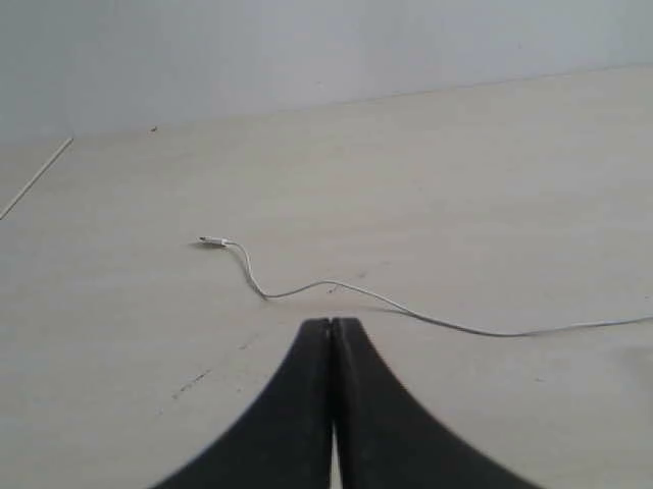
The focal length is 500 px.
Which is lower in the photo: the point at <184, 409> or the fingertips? the point at <184, 409>
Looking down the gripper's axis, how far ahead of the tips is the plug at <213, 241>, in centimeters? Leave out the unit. 32.7
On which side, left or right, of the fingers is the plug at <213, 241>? left
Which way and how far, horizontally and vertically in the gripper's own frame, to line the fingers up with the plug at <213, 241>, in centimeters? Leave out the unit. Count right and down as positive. -10.4, 10.8
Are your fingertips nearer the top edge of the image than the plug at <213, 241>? no
